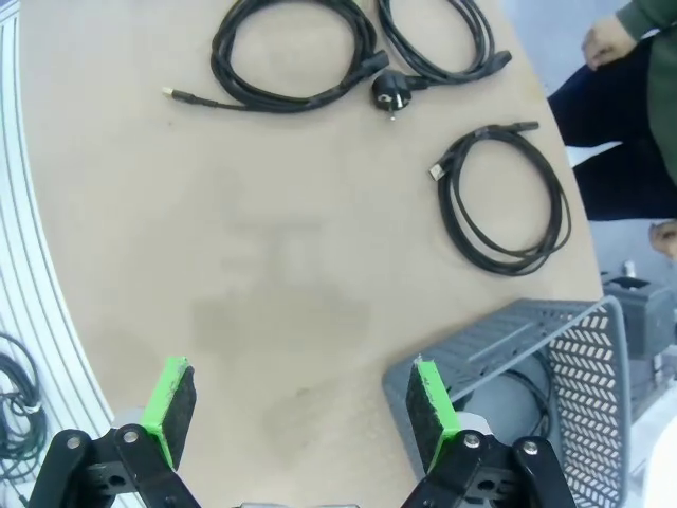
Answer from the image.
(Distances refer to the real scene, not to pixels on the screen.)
distance from pixel (482, 72) to pixel (602, 477)	20.3 inches
pixel (437, 70) depth estimate	14.2 inches
sensor-to-pixel (482, 72) distance	14.7 inches
pixel (564, 432) z-depth	16.2 inches
depth at pixel (659, 320)	43.0 inches
